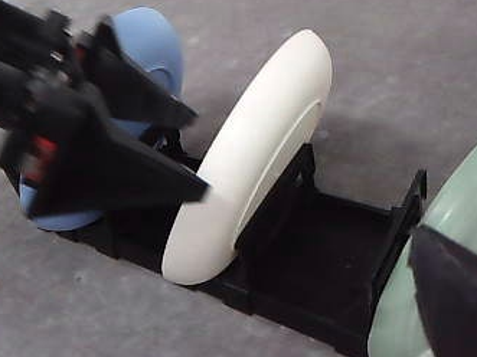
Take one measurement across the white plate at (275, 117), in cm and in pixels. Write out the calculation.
Physical size ≈ 17.3 cm
Opposite edges: (171, 280), (322, 43)
Size in pixels = √((322 - 171)² + (280 - 43)²) = 281 px
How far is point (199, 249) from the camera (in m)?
0.38
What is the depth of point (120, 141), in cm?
31.1
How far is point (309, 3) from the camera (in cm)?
79.8
